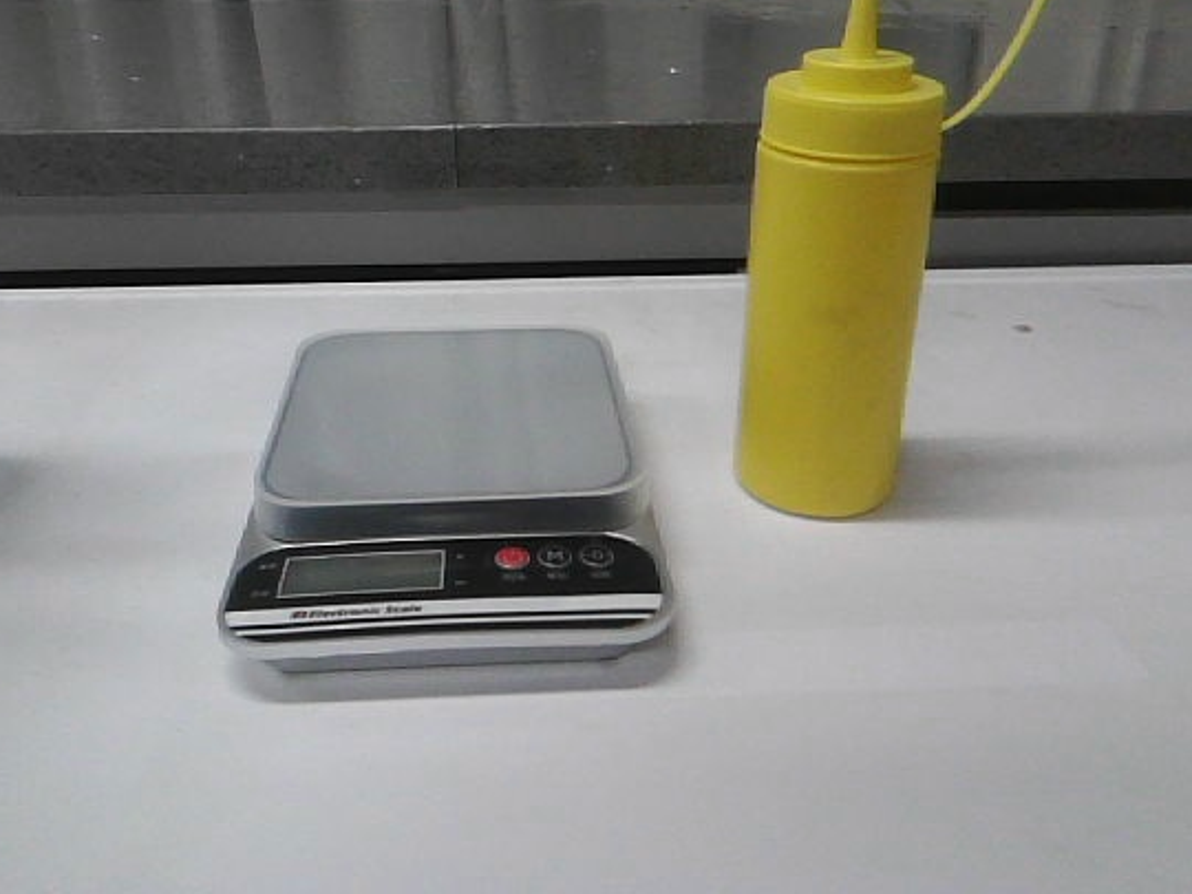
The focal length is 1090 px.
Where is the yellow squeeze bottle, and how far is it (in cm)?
(839, 250), 38.1 cm
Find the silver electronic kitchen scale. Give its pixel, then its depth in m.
(451, 530), 0.378 m
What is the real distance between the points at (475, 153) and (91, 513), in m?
0.306
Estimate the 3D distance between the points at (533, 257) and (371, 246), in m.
0.100
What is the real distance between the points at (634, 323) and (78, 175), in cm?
33.5
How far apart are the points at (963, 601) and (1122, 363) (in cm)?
23.7
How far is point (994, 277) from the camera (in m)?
0.655
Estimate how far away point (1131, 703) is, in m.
0.329
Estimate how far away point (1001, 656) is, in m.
0.349
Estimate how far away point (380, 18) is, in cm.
121.3
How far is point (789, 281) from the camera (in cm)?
39.4
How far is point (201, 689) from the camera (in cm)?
34.3
